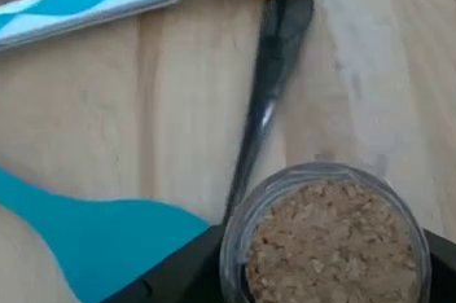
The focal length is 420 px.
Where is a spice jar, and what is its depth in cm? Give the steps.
Position in the image: (324, 255)
Edges: (220, 268), (429, 268)
Span in the image = 429 - 220 = 209 px
True span ≈ 3.8 cm
Distance from the camera = focal length * true span / span in the image = 420 * 3.8 / 209 = 7.6 cm
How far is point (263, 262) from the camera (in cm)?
7.3
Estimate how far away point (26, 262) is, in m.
0.12
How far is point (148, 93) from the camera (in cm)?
13.9
